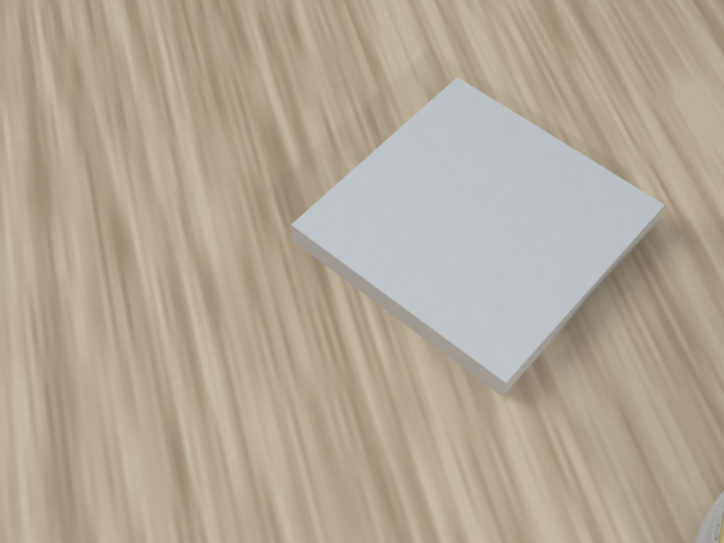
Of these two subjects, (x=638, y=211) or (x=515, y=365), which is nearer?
(x=515, y=365)

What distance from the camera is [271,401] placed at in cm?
28.4

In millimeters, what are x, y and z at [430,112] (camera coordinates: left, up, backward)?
(-22, 51, -331)

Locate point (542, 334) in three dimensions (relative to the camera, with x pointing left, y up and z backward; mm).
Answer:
(-50, -18, -286)

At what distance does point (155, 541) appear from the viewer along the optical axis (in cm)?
26.2

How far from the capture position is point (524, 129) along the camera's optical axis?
32.7cm

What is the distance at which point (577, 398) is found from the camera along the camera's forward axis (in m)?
0.284

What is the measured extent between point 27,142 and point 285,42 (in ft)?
0.308

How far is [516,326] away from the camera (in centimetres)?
28.7

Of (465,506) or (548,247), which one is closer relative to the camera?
(465,506)

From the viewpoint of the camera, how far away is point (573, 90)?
347 millimetres

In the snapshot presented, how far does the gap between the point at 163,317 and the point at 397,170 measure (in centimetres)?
8.4

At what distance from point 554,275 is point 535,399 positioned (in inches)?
1.46

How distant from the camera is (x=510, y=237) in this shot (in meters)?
0.304

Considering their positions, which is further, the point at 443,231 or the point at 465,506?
the point at 443,231

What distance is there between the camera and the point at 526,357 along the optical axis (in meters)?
0.282

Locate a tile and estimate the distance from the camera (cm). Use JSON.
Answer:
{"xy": [478, 231], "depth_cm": 30.5}

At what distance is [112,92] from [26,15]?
5.1 centimetres
